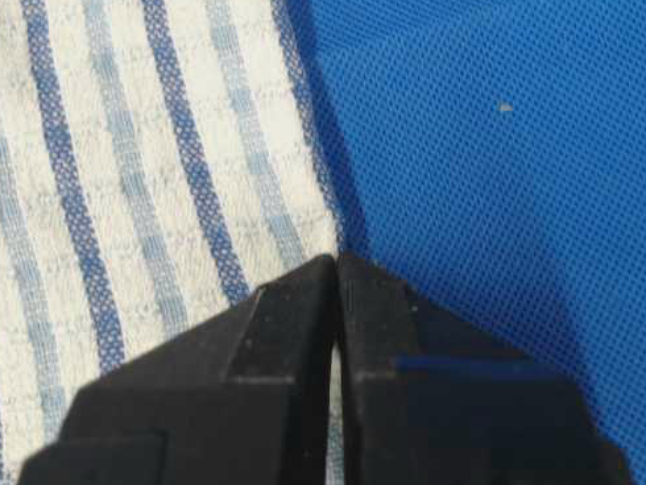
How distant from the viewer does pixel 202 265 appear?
176mm

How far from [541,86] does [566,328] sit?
4.7 cm

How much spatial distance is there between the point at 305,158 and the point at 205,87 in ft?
0.082

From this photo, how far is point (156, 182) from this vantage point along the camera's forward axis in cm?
16.7

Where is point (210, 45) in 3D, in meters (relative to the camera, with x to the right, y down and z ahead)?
(-0.022, -0.039, 0.171)

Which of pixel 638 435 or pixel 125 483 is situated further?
pixel 638 435

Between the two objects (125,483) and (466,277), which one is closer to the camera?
(125,483)

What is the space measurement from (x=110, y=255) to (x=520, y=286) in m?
0.080

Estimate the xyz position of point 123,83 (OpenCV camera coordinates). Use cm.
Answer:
(-4.0, -3.2, 17.2)

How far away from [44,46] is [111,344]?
6.2 cm

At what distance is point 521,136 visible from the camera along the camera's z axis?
0.164 m

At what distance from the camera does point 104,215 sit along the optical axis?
0.548ft

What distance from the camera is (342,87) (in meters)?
0.169

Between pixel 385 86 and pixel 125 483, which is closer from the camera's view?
pixel 125 483

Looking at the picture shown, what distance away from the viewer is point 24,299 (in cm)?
17.8

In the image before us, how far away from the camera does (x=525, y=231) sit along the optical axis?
161mm

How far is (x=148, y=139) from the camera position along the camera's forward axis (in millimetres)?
169

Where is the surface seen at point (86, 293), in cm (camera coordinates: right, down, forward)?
(-4.8, 1.0, 17.6)

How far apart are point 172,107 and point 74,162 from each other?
0.022m

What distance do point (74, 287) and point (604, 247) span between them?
0.338ft

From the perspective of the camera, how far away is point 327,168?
0.544 feet
